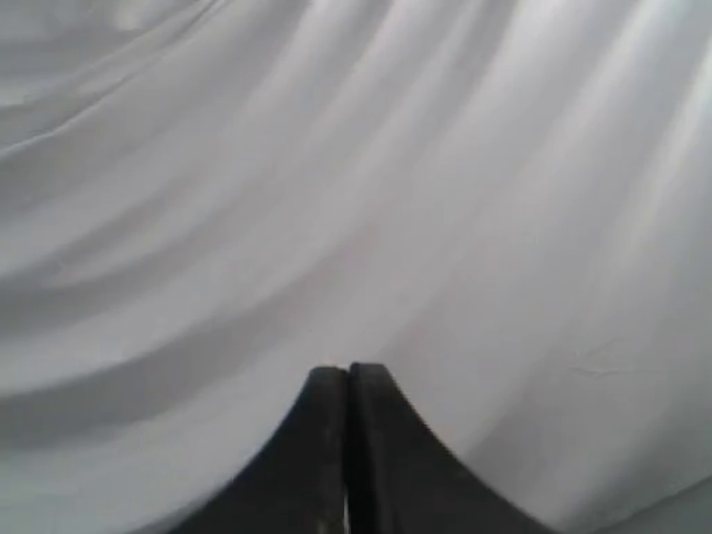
Input: Estimate how far from the lens the surface at 453,505 is. No need to be exact.
Output: 7 cm
Input: I need the actual distance from the surface at 294,423 to the surface at 228,283, not the on-screen one. No need to be exact.
Output: 41 cm
Input: From where the camera is, is the surface at 210,311 the more distant one compared to the surface at 294,423? Write 1 for yes and 0 for no.
Output: 1
Input: If you measured from the camera, would the surface at 296,472 or the surface at 228,283 be closer?
Output: the surface at 296,472
Input: Quick one: depth of the surface at 326,480? No need to be exact.
Output: 8 cm
Input: please estimate depth for the surface at 217,114
No need to be exact.
Output: 52 cm
